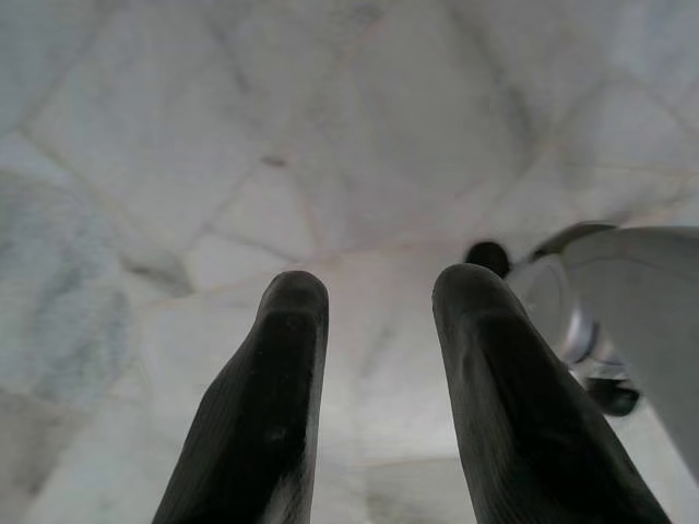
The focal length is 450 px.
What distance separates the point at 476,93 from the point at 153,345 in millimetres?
590

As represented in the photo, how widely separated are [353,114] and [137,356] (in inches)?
18.55

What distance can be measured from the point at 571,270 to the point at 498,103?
416 millimetres

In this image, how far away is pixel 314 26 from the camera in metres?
0.635

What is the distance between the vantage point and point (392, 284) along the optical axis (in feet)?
2.069

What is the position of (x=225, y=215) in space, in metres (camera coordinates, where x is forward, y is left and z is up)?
(0.638, 0.183, 0.064)

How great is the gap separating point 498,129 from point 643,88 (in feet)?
0.729

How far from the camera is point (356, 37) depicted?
0.630m

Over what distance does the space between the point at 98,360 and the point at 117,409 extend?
0.254 ft

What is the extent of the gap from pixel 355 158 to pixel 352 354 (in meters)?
0.278

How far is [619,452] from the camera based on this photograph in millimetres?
62

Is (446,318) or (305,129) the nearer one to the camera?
(446,318)

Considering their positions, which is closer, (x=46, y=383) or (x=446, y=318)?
(x=446, y=318)

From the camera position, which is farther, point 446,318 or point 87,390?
point 87,390

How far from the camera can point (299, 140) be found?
0.632 m

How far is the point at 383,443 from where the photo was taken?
0.638m

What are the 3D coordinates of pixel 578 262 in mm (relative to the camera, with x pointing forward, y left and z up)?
(284, -145, -2)

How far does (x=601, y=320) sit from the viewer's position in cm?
25.8

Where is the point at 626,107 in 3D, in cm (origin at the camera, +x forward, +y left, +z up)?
(63.2, -39.2, 21.9)

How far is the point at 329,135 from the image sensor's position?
630mm

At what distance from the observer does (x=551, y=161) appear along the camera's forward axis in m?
0.624
